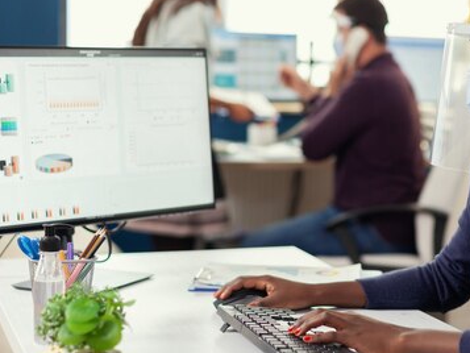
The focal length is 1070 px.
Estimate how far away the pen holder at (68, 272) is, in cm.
153.7
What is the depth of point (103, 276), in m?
1.938
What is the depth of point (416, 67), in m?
5.273
